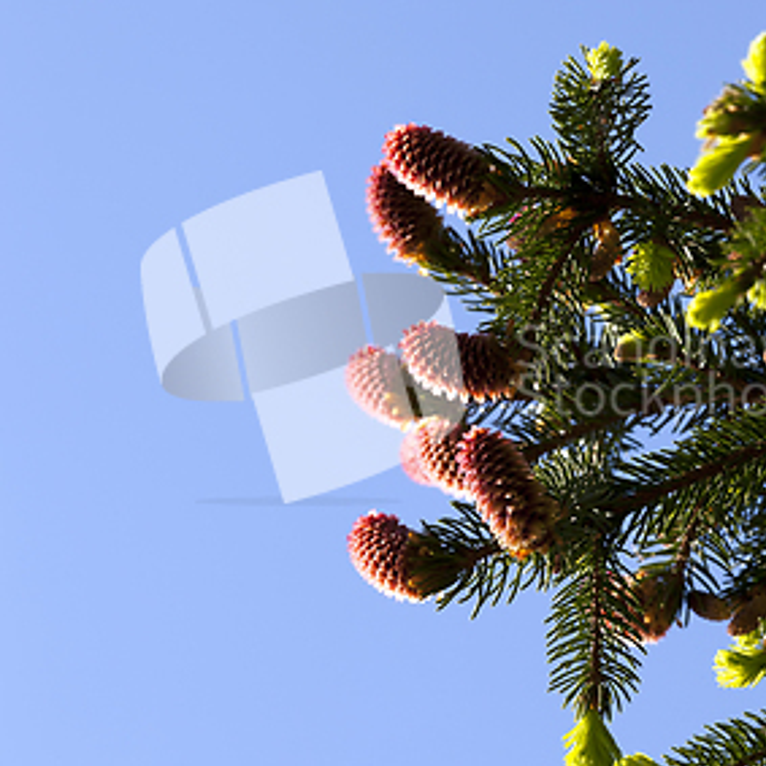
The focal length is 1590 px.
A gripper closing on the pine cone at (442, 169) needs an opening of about 21 mm.
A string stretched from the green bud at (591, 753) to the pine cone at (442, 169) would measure 211 mm.
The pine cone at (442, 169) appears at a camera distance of 531 mm.
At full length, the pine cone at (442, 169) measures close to 45 mm.
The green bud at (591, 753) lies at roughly 559 mm from the camera.
